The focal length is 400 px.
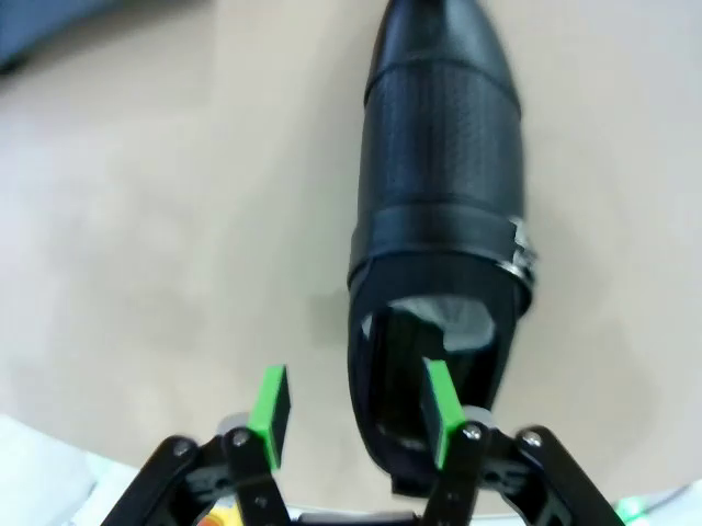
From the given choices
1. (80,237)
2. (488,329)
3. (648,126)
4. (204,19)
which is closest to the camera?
(488,329)

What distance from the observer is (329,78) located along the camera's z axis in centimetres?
21.8

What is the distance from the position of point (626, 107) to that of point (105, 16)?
38.3 cm

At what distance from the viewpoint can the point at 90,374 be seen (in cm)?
30.5

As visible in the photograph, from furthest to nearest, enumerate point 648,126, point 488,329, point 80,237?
1. point 80,237
2. point 648,126
3. point 488,329

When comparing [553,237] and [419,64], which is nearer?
[419,64]

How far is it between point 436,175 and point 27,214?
1.167 ft

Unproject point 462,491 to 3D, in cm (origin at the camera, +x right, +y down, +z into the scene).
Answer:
(2.5, 5.0, 7.7)

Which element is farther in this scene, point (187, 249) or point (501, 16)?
point (187, 249)

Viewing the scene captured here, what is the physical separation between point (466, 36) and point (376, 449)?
19.9cm

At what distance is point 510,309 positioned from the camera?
0.150m

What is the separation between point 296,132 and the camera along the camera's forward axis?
22.8cm

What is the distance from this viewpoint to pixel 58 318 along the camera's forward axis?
297 mm

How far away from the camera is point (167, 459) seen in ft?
0.286

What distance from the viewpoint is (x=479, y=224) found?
0.152m

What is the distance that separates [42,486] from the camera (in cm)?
40.5

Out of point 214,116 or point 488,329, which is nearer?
point 488,329

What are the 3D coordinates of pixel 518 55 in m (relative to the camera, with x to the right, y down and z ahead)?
(0.099, -0.128, 0.197)

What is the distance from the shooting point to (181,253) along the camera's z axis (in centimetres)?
25.9

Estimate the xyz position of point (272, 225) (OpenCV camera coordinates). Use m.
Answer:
(-0.049, -0.029, 0.245)

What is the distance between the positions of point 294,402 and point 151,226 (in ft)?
0.535

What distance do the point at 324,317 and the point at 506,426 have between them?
15.1cm

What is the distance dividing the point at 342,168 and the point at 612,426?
0.272 metres
